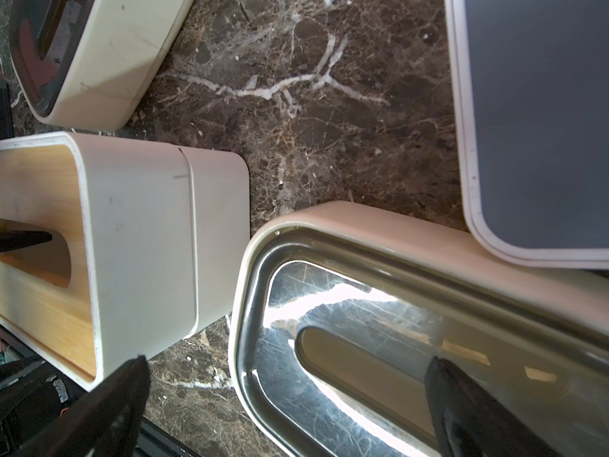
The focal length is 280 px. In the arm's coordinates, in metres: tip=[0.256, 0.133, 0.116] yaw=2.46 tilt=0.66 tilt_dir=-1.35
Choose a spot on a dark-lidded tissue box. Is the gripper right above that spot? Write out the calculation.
Dark-lidded tissue box: at (388, 301)
Where the gripper would land: (332, 324)
Error right in the image ≈ 0.024 m
Error up in the image ≈ 0.015 m
Image right, in the arm's axes = (cos(yaw), sin(yaw)) = (cos(2.46), sin(2.46)) = (-0.777, 0.630)
Image up, in the arm's axes = (-sin(yaw), cos(yaw)) = (-0.630, -0.777)
Move = error right · image right + error up · image up = 0.024 · (-0.777, 0.630) + 0.015 · (-0.630, -0.777) = (-0.028, 0.003) m
New position = tip + move = (0.256, 0.133) + (-0.028, 0.003) = (0.228, 0.136) m
Distance to move = √((-0.028)² + 0.003²) = 0.028 m
Lined up (within 0.02 m)? 0.028 ≥ 0.02, so no
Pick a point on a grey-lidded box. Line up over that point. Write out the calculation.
Grey-lidded box: at (584, 104)
Where the gripper would land: (332, 324)
Error right in the image ≈ 0.078 m
Error up in the image ≈ 0.081 m
Image right, in the arm's axes = (cos(yaw), sin(yaw)) = (cos(2.46), sin(2.46)) = (-0.777, 0.630)
Image up, in the arm's axes = (-sin(yaw), cos(yaw)) = (-0.630, -0.777)
Move = error right · image right + error up · image up = 0.078 · (-0.777, 0.630) + 0.081 · (-0.630, -0.777) = (-0.112, -0.014) m
New position = tip + move = (0.256, 0.133) + (-0.112, -0.014) = (0.144, 0.119) m
Distance to move = √((-0.112)² + (-0.014)²) = 0.113 m
Lined up to begin with (within 0.02 m)? 0.113 ≥ 0.02, so no
